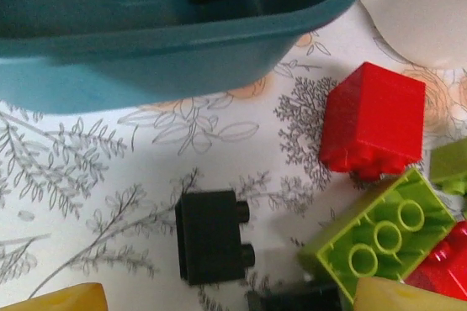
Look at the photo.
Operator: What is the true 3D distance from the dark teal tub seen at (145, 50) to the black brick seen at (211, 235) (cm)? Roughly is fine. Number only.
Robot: 6
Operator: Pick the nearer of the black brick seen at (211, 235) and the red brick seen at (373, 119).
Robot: black brick
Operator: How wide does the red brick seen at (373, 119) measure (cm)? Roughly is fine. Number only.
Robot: 4
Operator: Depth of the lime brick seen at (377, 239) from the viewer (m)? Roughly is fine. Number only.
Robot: 0.13
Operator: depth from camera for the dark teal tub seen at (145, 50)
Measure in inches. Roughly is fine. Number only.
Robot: 3
